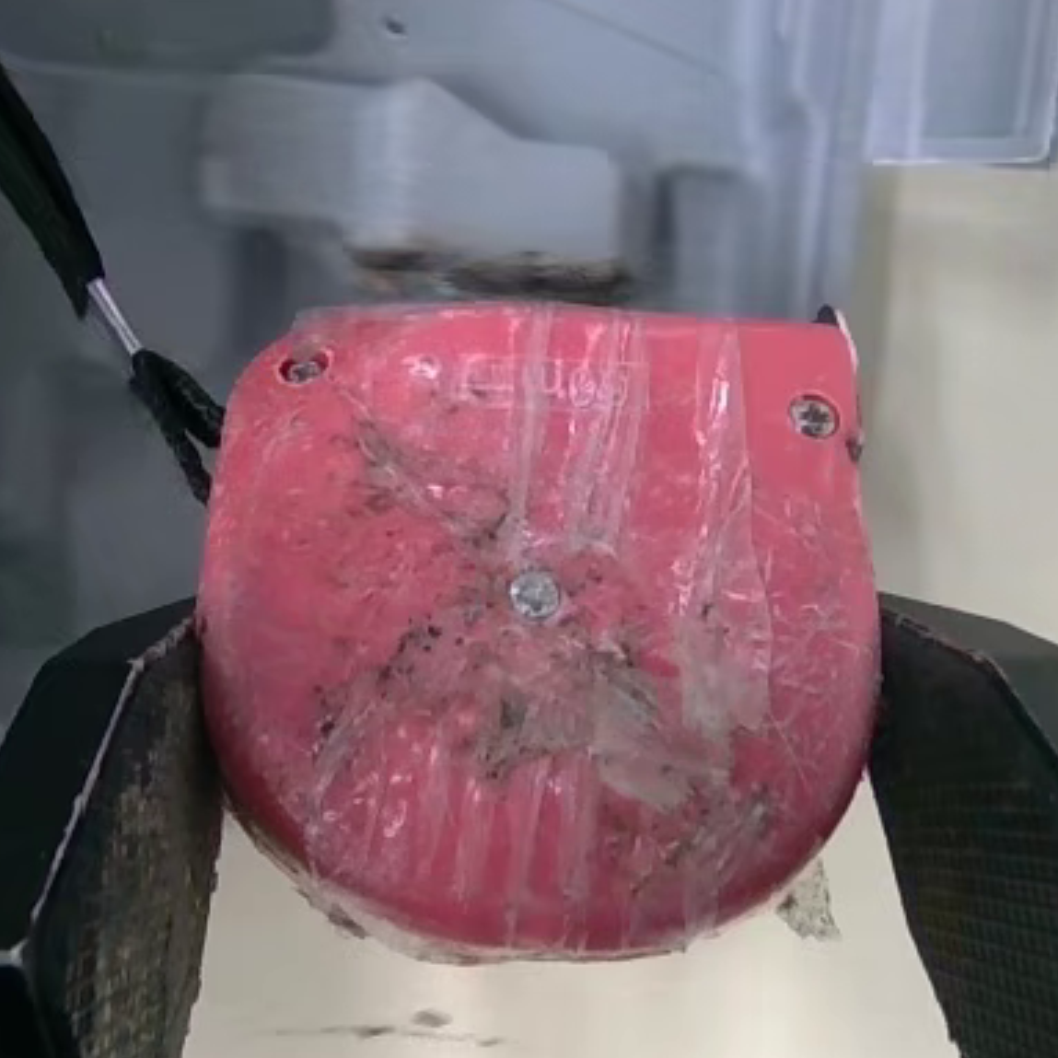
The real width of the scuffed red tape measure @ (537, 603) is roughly 5 cm.
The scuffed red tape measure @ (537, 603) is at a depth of 8 cm.
